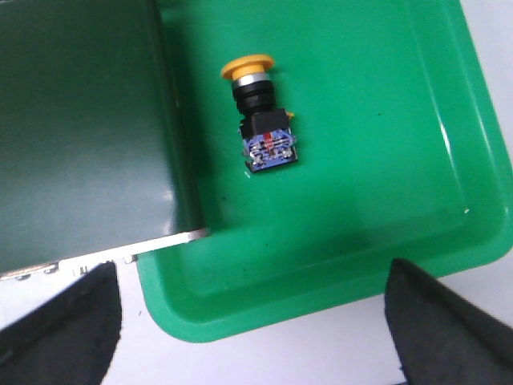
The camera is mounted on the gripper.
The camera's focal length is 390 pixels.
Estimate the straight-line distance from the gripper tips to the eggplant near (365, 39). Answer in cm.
not visible
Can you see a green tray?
yes
